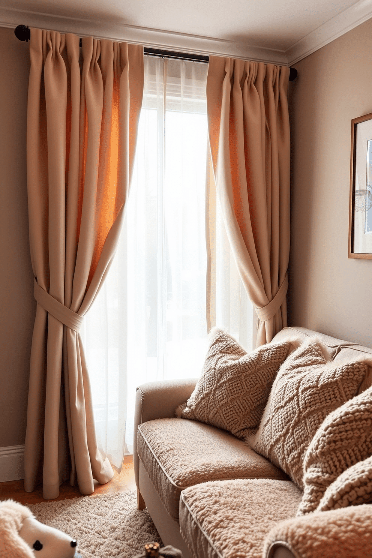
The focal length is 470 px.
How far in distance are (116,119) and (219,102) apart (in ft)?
2.13

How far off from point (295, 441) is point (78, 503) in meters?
1.36

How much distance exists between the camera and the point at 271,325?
9.82 ft

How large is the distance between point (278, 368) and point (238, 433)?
0.34m

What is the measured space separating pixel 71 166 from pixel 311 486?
6.50ft

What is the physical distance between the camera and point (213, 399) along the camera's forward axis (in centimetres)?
214

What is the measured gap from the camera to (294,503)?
4.98ft

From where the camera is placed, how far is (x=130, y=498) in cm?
247

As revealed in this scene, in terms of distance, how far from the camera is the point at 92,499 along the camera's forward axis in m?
2.47

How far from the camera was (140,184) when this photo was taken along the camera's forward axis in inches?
111

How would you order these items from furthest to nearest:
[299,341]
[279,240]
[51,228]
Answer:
1. [279,240]
2. [51,228]
3. [299,341]

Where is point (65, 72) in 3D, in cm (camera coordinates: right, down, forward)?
(-65, -112, 254)

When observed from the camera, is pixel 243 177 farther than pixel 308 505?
Yes

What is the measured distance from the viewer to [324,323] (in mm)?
2785

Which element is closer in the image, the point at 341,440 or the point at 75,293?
the point at 341,440

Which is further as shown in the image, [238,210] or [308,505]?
[238,210]

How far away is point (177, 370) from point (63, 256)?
1018mm

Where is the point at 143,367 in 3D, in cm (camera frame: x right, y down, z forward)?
(-26, 55, 290)

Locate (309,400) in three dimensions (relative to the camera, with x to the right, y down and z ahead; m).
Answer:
(0.43, 0.43, 1.64)

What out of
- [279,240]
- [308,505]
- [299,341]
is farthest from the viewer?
[279,240]

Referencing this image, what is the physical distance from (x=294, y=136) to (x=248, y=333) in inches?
52.4

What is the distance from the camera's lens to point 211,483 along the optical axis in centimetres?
163

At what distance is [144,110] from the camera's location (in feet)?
9.27
